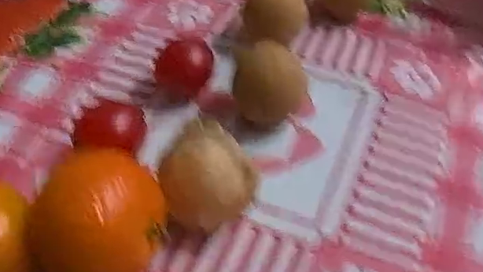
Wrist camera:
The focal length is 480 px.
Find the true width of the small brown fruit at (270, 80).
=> 0.024 m
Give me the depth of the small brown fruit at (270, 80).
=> 0.146 m
